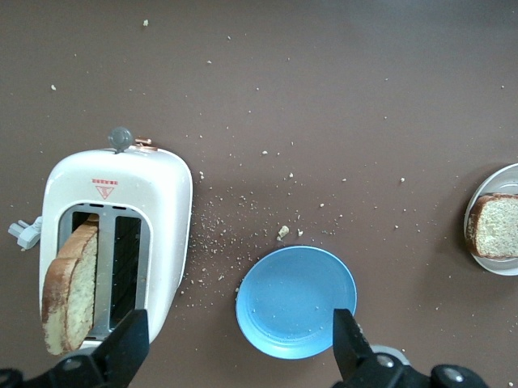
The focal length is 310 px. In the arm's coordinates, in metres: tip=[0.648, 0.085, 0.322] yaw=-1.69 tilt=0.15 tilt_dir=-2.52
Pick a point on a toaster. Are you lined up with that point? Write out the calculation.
Toaster: pixel (133, 183)
Going straight down, the gripper lands at: (233, 196)
Gap right in the picture ≈ -0.097 m
Gap up in the picture ≈ 0.049 m
Picture right, in the arm's axes = (cos(yaw), sin(yaw)) = (cos(-1.69), sin(-1.69)) = (-0.119, -0.993)
Picture up, in the arm's axes = (-sin(yaw), cos(yaw)) = (0.993, -0.119)
Move = gap right · picture right + gap up · picture up = -0.097 · (-0.119, -0.993) + 0.049 · (0.993, -0.119) = (0.060, 0.090) m
Goal = tip + move = (0.648, 0.085) + (0.060, 0.090) = (0.708, 0.175) m
Length of the move = √(0.060² + 0.090²) = 0.108 m
Lined up (within 0.02 m)? 0.108 ≥ 0.02, so no
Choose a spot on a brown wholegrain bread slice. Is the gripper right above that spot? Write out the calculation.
Brown wholegrain bread slice: pixel (69, 287)
Going straight down, the gripper lands at: (233, 196)
Gap right in the picture ≈ -0.139 m
Gap up in the picture ≈ -0.027 m
Picture right, in the arm's axes = (cos(yaw), sin(yaw)) = (cos(-1.69), sin(-1.69)) = (-0.119, -0.993)
Picture up, in the arm's axes = (-sin(yaw), cos(yaw)) = (0.993, -0.119)
Move = gap right · picture right + gap up · picture up = -0.139 · (-0.119, -0.993) + (-0.027) · (0.993, -0.119) = (-0.010, 0.141) m
Goal = tip + move = (0.648, 0.085) + (-0.010, 0.141) = (0.638, 0.226) m
Length of the move = √((-0.010)² + 0.141²) = 0.141 m
Lined up (within 0.02 m)? 0.141 ≥ 0.02, so no
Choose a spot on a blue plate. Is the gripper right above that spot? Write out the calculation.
Blue plate: pixel (290, 294)
Going straight down, the gripper lands at: (233, 196)
Gap right in the picture ≈ 0.087 m
Gap up in the picture ≈ -0.168 m
Picture right, in the arm's axes = (cos(yaw), sin(yaw)) = (cos(-1.69), sin(-1.69)) = (-0.119, -0.993)
Picture up, in the arm's axes = (-sin(yaw), cos(yaw)) = (0.993, -0.119)
Move = gap right · picture right + gap up · picture up = 0.087 · (-0.119, -0.993) + (-0.168) · (0.993, -0.119) = (-0.177, -0.066) m
Goal = tip + move = (0.648, 0.085) + (-0.177, -0.066) = (0.471, 0.019) m
Length of the move = √((-0.177)² + (-0.066)²) = 0.189 m
Lined up (within 0.02 m)? 0.189 ≥ 0.02, so no
